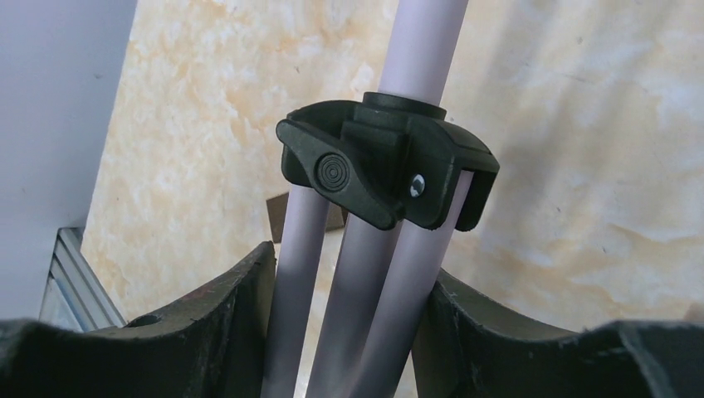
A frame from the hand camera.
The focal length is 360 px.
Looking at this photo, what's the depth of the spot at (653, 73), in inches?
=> 5.4 in.
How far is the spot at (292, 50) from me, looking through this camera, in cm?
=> 24.3 cm.
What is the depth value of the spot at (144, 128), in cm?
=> 35.4 cm.
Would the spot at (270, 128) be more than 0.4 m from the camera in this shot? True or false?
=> False.
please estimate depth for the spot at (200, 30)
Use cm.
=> 30.2 cm.
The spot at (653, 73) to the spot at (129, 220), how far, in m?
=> 0.426 m.
